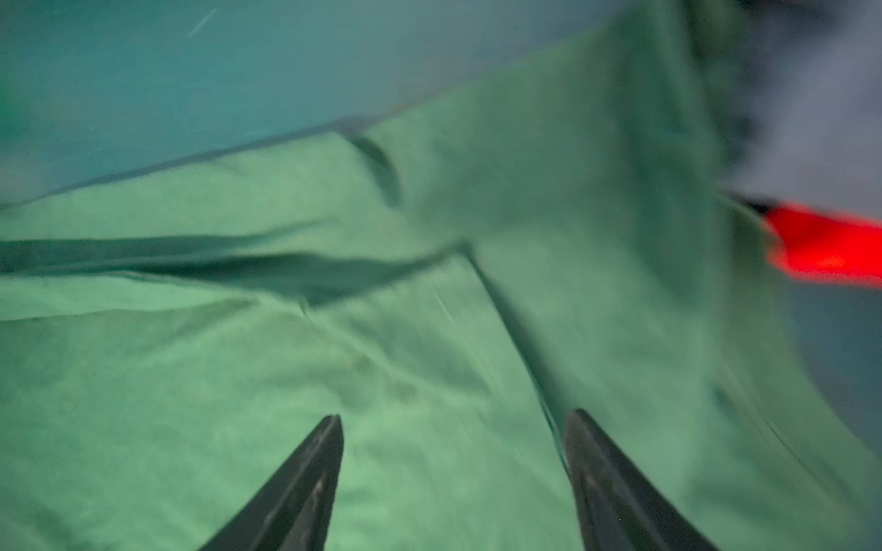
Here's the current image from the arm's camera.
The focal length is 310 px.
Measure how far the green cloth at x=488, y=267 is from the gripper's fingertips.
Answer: roughly 3.6 inches
